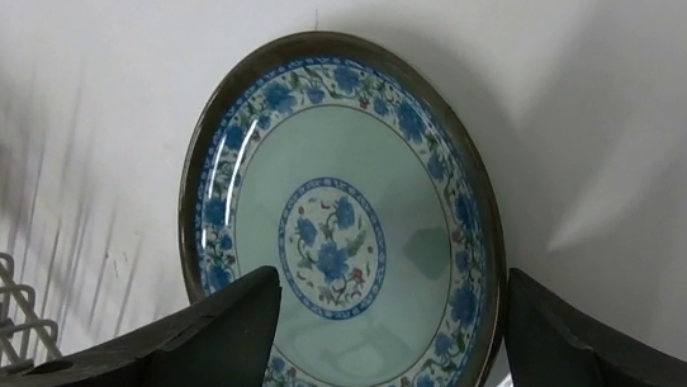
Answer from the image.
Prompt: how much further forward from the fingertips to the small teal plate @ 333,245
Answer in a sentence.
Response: In the gripper's forward direction, the gap from the tips to the small teal plate @ 333,245 measures 2.3 centimetres.

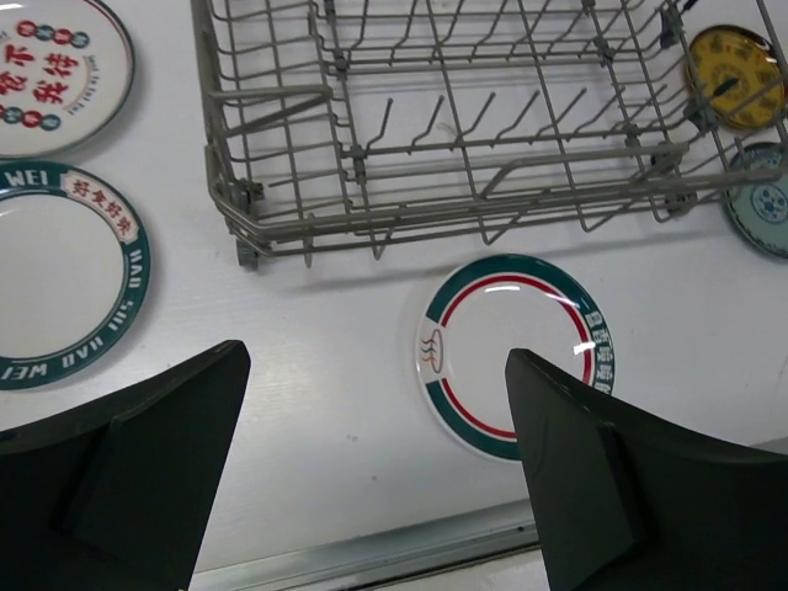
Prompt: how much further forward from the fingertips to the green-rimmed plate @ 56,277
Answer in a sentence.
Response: In the gripper's forward direction, the gap from the tips to the green-rimmed plate @ 56,277 measures 19.7 centimetres.

